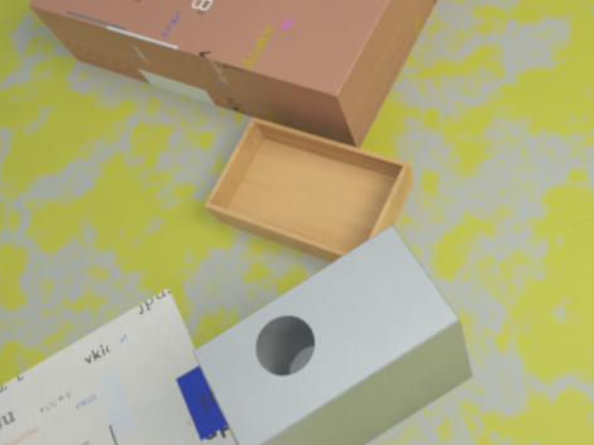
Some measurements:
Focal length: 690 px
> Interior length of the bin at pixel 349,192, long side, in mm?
68
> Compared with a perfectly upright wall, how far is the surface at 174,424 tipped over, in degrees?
90
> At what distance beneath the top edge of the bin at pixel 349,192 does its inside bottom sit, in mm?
13
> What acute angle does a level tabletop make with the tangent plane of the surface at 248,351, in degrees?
0
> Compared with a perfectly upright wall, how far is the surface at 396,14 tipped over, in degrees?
0
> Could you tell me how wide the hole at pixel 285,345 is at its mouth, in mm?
17
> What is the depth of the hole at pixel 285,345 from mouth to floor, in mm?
33
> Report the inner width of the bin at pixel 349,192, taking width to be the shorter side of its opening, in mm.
40
